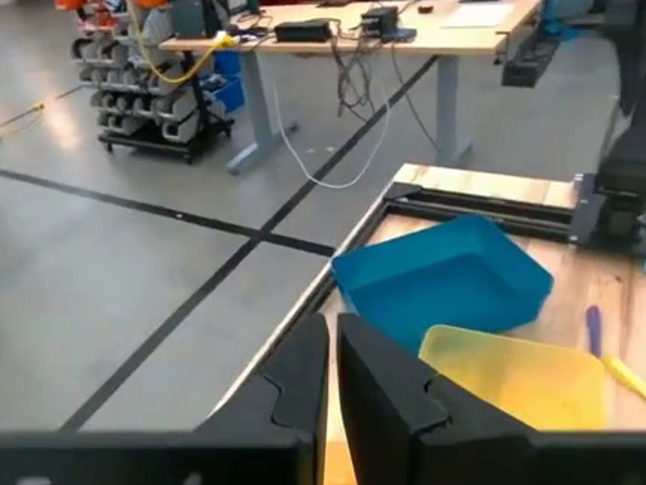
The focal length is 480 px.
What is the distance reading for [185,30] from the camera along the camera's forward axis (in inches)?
105.55

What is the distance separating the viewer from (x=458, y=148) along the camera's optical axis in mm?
2812

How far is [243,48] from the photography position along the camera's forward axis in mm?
2396

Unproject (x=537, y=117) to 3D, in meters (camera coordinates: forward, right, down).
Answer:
(3.081, 1.319, -0.772)

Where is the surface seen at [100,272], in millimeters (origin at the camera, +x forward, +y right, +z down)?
(2380, -1134, 152)

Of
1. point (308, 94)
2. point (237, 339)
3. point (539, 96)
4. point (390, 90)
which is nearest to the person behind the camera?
point (237, 339)

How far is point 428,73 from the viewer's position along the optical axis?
3.750 m

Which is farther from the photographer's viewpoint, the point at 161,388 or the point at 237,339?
the point at 237,339

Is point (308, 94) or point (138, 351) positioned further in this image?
point (308, 94)

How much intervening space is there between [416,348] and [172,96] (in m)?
2.819

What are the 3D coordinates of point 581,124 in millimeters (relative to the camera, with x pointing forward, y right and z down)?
(2918, 1496, -685)

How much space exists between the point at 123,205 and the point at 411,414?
3.112 metres

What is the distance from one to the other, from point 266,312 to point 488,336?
1.499 meters

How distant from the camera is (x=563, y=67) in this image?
363.6cm

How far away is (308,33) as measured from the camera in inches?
87.76

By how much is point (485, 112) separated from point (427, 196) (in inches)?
100.43

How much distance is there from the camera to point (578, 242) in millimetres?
767

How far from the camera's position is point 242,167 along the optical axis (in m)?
3.075

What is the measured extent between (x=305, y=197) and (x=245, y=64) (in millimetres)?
960

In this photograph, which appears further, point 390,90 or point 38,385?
point 390,90

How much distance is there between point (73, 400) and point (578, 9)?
192.9 cm

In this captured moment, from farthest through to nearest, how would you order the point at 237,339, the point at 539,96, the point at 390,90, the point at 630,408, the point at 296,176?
the point at 390,90 > the point at 539,96 > the point at 296,176 > the point at 237,339 > the point at 630,408

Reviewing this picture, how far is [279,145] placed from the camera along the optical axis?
3295mm
